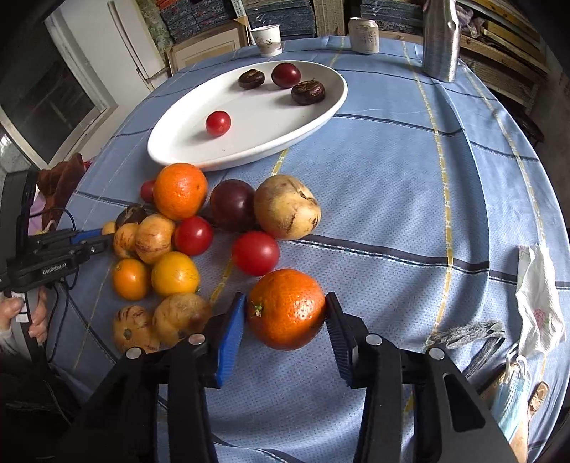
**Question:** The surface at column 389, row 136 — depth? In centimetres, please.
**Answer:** 19.0 centimeters

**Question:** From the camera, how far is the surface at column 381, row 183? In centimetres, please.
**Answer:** 16.8 centimeters

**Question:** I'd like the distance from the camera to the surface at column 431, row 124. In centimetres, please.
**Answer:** 19.0 centimeters

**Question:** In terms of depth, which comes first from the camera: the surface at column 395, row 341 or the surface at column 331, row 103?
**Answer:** the surface at column 395, row 341

